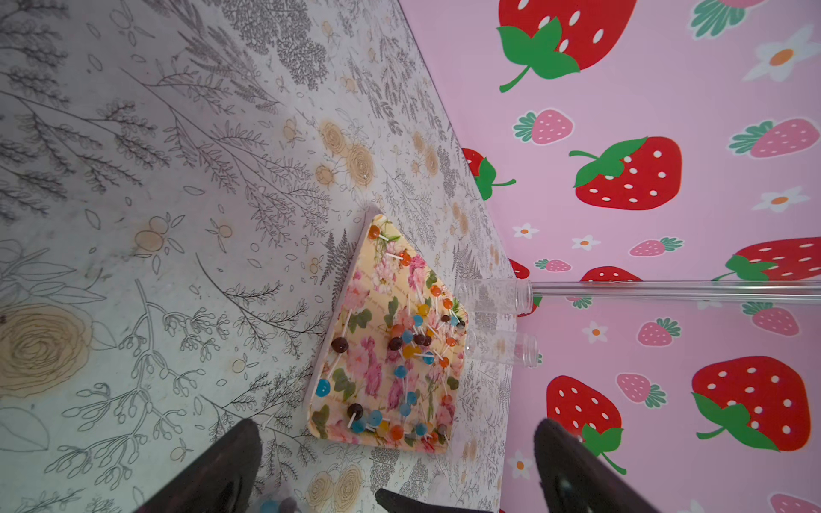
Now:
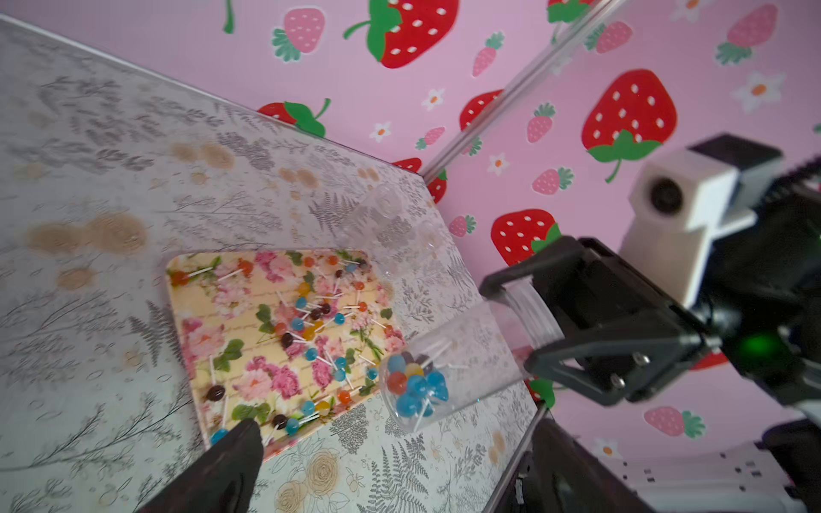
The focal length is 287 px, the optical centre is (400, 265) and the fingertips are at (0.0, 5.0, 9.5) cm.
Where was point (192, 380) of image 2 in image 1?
[335, 320]
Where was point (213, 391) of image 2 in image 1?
[338, 341]
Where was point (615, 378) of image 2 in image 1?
out of view
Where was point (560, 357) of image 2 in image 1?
out of view
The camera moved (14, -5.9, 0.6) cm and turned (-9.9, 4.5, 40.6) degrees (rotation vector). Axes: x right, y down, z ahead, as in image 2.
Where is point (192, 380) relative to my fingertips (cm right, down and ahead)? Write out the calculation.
Match in image 1: (335, 320)
Lens distortion: small
Corrected for the turn = (335, 320) rotated by (9.9, -4.5, -40.6) degrees = (349, 310)
Parallax in x = 349 - 192 = 157 px
Pixels from centre = 349 - 400 = -51 px
Depth = (focal length * move right - pixels from centre * move ahead) / parallax = (287 * 14 - (-51) * 0.6) / 157 = (4018 - (-30.6)) / 157 = 4048.6 / 157 = 25.8 cm
Right of the camera ≈ -18.7 cm
Down from the camera ≈ 9.6 cm
From the fingertips = (right, down, depth) - fingertips = (-18.7, 9.6, 25.8) - (0.0, 5.0, 9.5) = (-18.7, 4.6, 16.3) cm
Would closing now pinch that exact spot? no
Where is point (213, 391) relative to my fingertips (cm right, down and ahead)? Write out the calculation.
Match in image 1: (338, 341)
Lens distortion: small
Corrected for the turn = (338, 341) rotated by (9.9, -4.5, -40.6) degrees = (365, 323)
Parallax in x = 365 - 213 = 152 px
Pixels from centre = 365 - 400 = -35 px
Depth = (focal length * move right - pixels from centre * move ahead) / parallax = (287 * 14 - (-35) * 0.6) / 152 = (4018 - (-21)) / 152 = 4039 / 152 = 26.6 cm
Right of the camera ≈ -17.3 cm
Down from the camera ≈ 10.9 cm
From the fingertips = (right, down, depth) - fingertips = (-17.3, 10.9, 26.6) - (0.0, 5.0, 9.5) = (-17.3, 5.9, 17.1) cm
Would closing now pinch that exact spot? no
